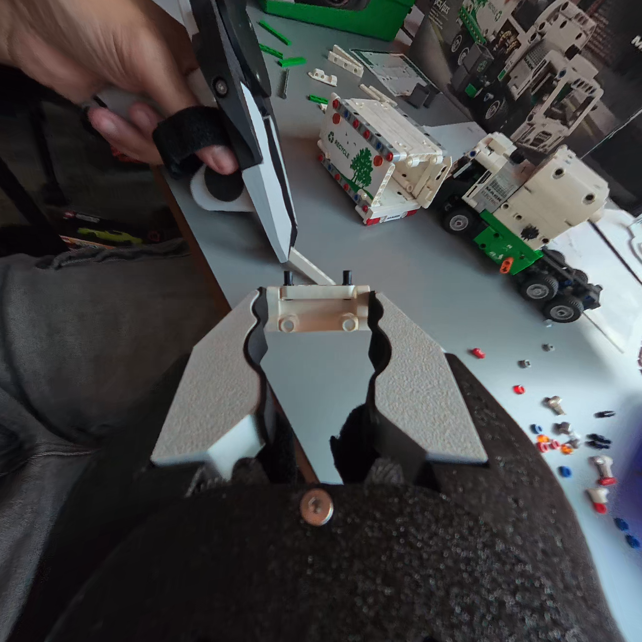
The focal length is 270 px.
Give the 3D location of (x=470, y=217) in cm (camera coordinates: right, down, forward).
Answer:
(15.6, -10.8, 28.1)

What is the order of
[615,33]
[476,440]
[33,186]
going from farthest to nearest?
[33,186]
[615,33]
[476,440]

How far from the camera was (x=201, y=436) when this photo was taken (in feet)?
0.21

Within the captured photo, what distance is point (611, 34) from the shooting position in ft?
1.09

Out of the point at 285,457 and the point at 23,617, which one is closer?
the point at 23,617

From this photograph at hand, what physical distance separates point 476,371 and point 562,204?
6.32 inches

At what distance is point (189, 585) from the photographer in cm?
4.1

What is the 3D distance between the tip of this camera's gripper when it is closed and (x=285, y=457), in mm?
96

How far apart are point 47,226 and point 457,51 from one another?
86.1cm

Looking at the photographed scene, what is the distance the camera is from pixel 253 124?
0.503 feet

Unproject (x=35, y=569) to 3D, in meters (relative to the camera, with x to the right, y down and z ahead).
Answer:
(-0.195, 0.170, 0.184)

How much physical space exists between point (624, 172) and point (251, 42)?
148.5cm

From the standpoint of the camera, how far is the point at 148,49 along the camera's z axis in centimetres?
14.0

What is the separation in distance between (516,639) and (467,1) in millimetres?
682

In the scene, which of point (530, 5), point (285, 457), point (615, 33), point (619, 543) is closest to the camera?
point (285, 457)

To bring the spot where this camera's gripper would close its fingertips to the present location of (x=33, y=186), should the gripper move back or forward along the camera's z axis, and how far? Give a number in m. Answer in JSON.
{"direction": "forward", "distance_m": 0.762}

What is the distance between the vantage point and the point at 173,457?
6.1 cm

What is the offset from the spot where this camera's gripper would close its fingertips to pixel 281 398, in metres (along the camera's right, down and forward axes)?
(-0.024, 0.063, 0.015)

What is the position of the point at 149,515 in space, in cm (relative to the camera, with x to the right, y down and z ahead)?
(-3.3, 3.7, 5.2)

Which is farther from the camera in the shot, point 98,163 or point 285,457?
point 98,163

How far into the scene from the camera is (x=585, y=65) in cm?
35.5

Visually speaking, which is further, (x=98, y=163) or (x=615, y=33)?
(x=98, y=163)

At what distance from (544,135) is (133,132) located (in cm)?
54.6

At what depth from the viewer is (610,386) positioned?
10.90 inches

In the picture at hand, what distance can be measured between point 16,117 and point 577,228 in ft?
5.70

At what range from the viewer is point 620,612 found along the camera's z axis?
0.18 meters

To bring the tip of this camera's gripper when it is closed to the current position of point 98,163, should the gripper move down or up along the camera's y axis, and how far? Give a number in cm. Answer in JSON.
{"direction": "up", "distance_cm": 59.0}
